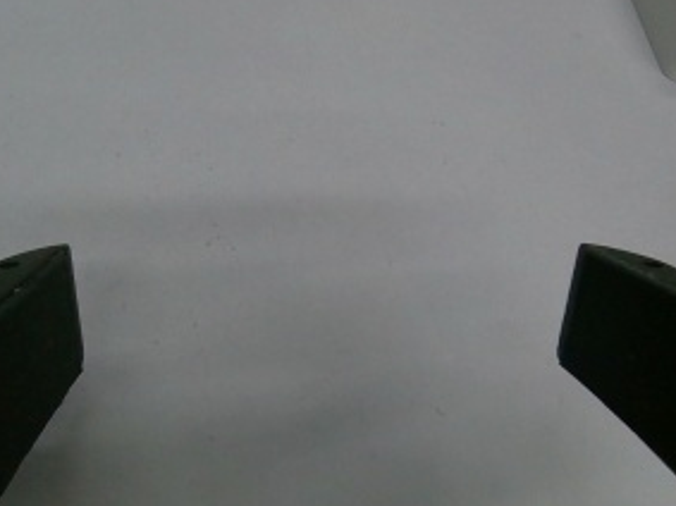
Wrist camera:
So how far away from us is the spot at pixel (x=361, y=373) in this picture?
I'd say 12.3 centimetres.
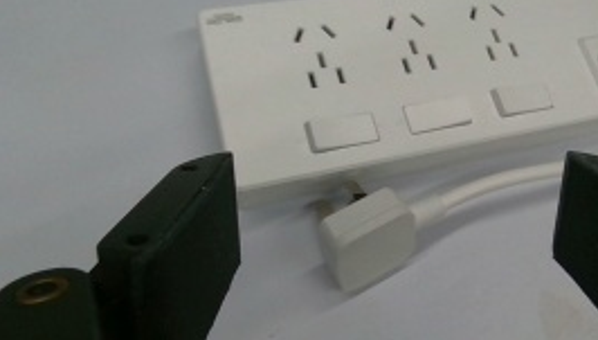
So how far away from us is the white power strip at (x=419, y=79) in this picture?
I'd say 21.4 centimetres.
